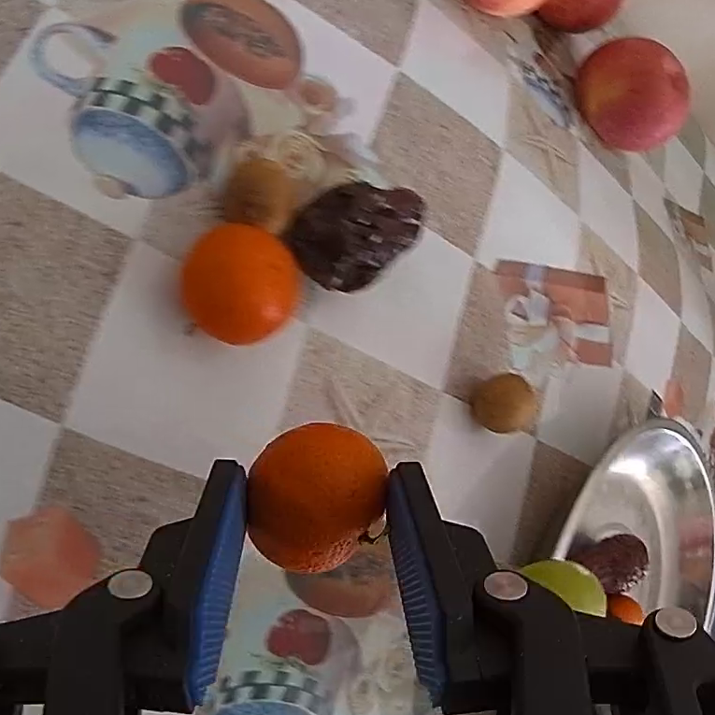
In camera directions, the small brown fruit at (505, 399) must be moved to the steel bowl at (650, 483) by 5 inches right, 3 inches down and 3 inches forward.
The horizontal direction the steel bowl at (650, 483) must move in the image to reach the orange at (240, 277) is left.
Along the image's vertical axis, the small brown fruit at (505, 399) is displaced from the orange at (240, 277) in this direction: down.
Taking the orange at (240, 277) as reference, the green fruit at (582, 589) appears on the right side in the photo.
